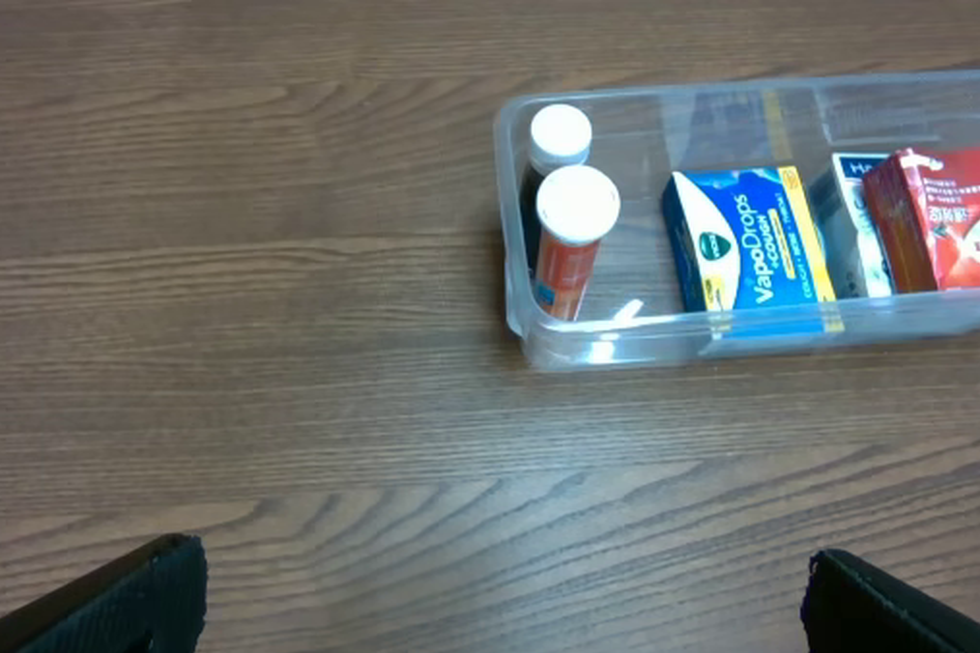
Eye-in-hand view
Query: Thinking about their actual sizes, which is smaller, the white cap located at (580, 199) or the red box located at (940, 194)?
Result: the white cap
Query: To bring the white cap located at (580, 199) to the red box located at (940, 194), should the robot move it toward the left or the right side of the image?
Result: right
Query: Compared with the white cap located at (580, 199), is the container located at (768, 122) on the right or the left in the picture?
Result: right
